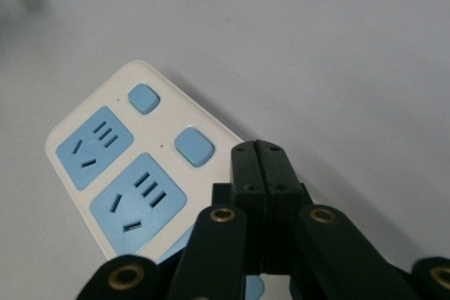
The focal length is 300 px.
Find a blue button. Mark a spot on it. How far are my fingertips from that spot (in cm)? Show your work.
Where the fingertips would meet: pixel (247, 161), depth: about 11.2 cm
Blue button: pixel (194, 145), depth: about 12.5 cm
Forward = object depth - fingertip depth = 12.5 - 11.2 = 1.3 cm
Right of the fingertips: about -2.1 cm
Down from the fingertips: about -0.6 cm
Straight-line distance = sqrt(forward^2 + right^2 + down^2) = sqrt(1.3^2 + (-2.1)^2 + (-0.6)^2) = 2.5 cm
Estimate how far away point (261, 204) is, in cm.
7.4
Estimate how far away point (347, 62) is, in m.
0.156
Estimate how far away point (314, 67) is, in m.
0.161
